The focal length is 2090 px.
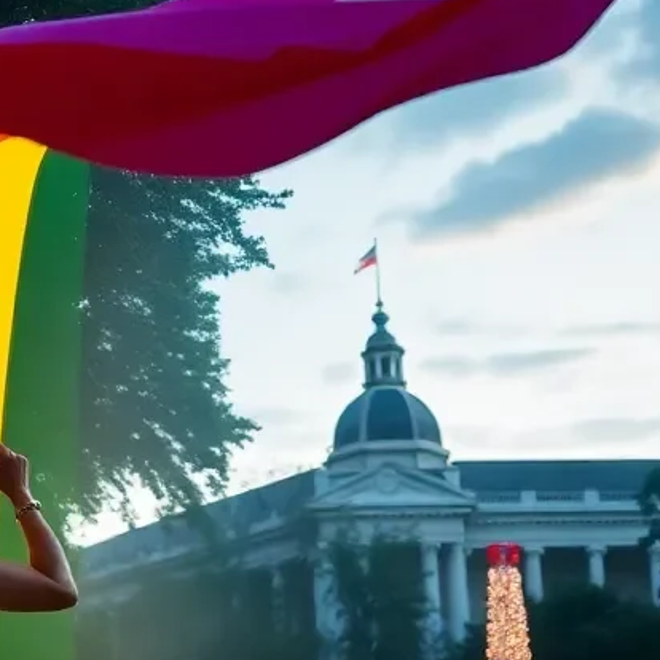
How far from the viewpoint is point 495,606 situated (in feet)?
126

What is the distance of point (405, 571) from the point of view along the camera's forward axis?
7879cm

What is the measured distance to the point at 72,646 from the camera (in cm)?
953

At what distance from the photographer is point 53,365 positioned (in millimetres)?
10288

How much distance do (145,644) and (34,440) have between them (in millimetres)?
58709

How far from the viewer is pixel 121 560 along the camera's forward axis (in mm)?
52699

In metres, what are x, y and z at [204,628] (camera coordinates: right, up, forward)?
(-4.13, -9.93, 69.16)

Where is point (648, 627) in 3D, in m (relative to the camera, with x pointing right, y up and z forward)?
(9.66, -9.05, 64.27)

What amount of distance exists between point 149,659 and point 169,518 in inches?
1755

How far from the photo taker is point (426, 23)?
20.2ft

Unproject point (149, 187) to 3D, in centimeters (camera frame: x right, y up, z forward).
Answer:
(-180, 142, 2086)

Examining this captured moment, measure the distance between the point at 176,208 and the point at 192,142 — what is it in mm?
15366

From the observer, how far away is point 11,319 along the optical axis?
10.2 m

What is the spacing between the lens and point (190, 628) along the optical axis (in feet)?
226

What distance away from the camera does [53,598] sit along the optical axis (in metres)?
5.91
